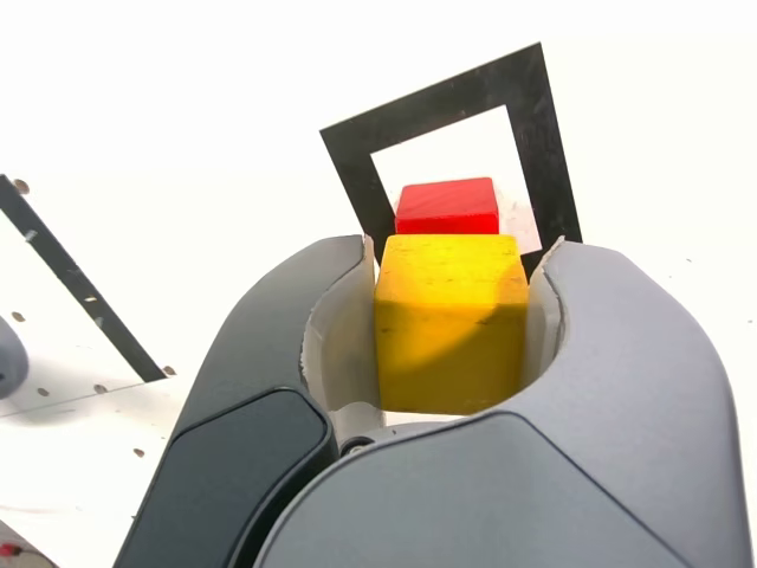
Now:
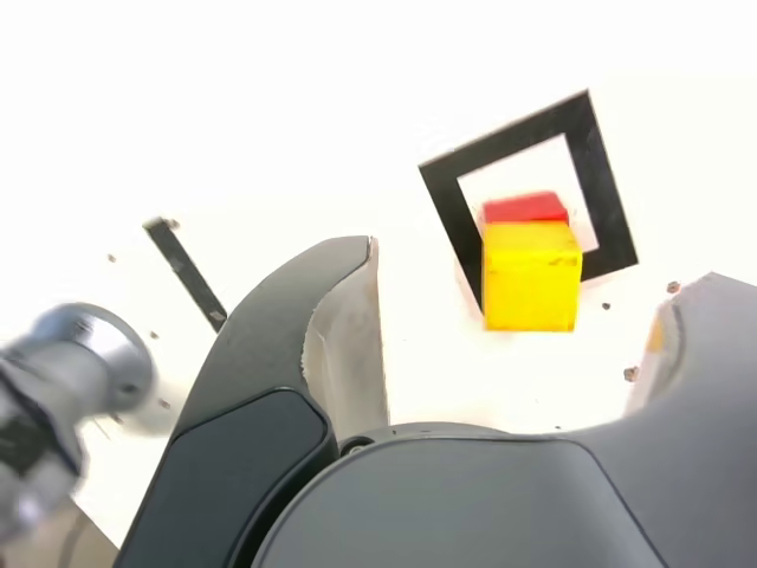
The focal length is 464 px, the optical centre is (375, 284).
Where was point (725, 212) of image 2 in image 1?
[695, 217]
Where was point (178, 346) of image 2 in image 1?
[48, 329]
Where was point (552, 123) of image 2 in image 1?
[493, 87]
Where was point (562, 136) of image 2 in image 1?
[503, 107]
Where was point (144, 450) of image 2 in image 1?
[27, 438]
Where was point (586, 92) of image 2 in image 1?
[537, 47]
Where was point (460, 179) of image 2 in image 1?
[374, 155]
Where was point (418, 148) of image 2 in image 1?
[320, 108]
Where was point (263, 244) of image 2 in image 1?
[135, 218]
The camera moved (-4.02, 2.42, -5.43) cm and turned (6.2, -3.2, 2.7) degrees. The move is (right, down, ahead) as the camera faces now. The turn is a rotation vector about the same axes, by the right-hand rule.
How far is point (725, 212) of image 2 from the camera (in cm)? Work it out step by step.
Same point in image 1: (695, 217)
Lens distortion: small
Corrected for the turn = (695, 217) rotated by (-6.2, 3.2, -2.7) degrees = (728, 250)
Shift in y = 250 - 212 = 38 px
Pixels from centre = 250 - 284 = -34 px
Depth = (focal length * move down - pixels from centre * move ahead) / shift = (464 * 2.42 - (-34) * (-5.43)) / 38 = (1122.88 - 184.62) / 38 = 938.26 / 38 = 24.7 cm
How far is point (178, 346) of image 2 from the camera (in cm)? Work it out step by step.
Same point in image 1: (48, 329)
Lens distortion: small
Corrected for the turn = (48, 329) rotated by (-6.2, 3.2, -2.7) degrees = (84, 392)
Shift in x = 84 - 178 = -94 px
Pixels from centre = 84 - 375 = -291 px
Depth = (focal length * move right - pixels from centre * move ahead) / shift = (464 * (-4.02) - (-291) * (-5.43)) / (-94) = (-1865.28 - 1580.13) / (-94) = -3445.41 / (-94) = 36.7 cm
